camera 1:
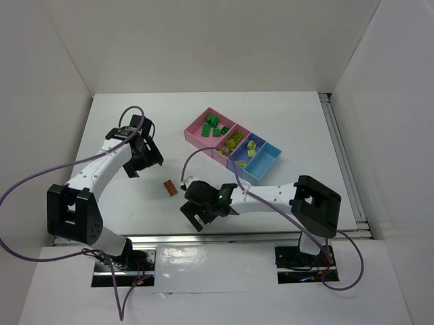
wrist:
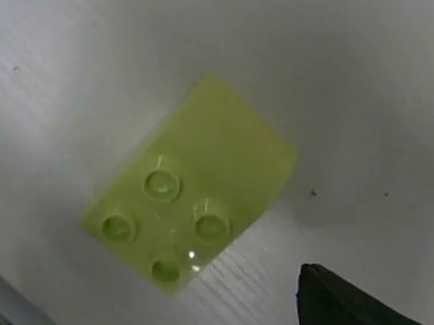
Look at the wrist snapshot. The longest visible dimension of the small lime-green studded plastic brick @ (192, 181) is 0.048 metres.
